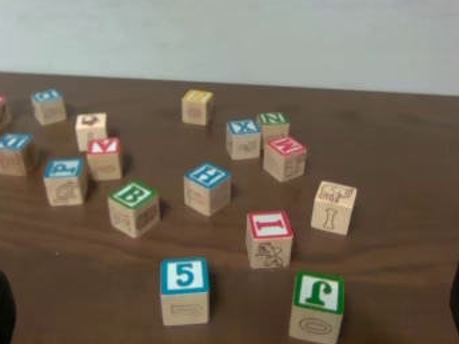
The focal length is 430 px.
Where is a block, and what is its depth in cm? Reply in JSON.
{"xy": [183, 271], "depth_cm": 27.9}
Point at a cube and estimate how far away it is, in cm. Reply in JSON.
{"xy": [207, 178], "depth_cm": 37.0}
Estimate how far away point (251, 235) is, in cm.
31.5
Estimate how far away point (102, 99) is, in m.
0.57
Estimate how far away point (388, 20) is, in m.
0.55
